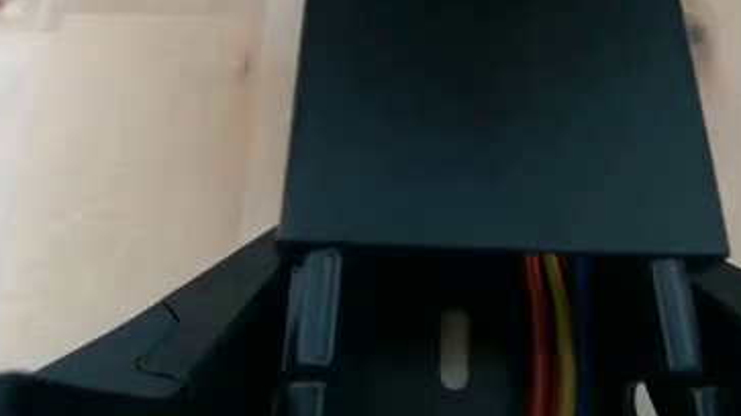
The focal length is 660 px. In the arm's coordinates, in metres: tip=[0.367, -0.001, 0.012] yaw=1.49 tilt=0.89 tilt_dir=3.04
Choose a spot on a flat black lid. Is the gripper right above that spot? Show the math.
Flat black lid: at (501, 74)
Where the gripper would land: (474, 254)
Offset right in the image ≈ -0.001 m
Offset up in the image ≈ 0.011 m
Image right, in the arm's axes = (cos(yaw), sin(yaw)) = (cos(1.49), sin(1.49)) = (0.081, 0.997)
Image up, in the arm's axes = (-sin(yaw), cos(yaw)) = (-0.997, 0.081)
Move = offset right × image right + offset up × image up = -0.001 × (0.081, 0.997) + 0.011 × (-0.997, 0.081) = (-0.011, 0.000) m
New position = tip + move = (0.367, -0.001) + (-0.011, 0.000) = (0.356, -0.001) m
Distance to move = √((-0.011)² + 0.000²) = 0.011 m
Lined up (within 0.02 m)? 0.011 < 0.02, so yes
